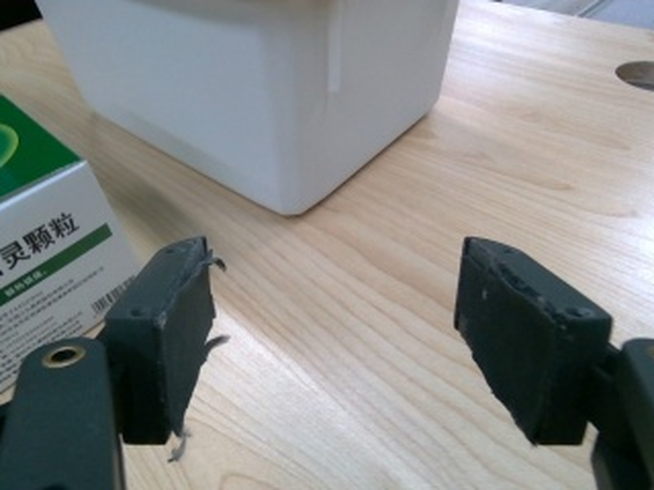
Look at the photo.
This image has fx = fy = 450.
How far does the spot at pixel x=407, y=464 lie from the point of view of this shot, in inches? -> 6.0 inches
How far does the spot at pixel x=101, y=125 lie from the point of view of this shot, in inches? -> 12.4 inches
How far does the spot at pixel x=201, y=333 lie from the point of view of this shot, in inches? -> 3.4 inches
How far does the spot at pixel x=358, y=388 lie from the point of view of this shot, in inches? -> 6.7 inches
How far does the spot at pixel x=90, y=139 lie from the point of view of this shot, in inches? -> 11.9 inches
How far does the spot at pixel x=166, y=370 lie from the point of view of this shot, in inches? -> 2.7 inches
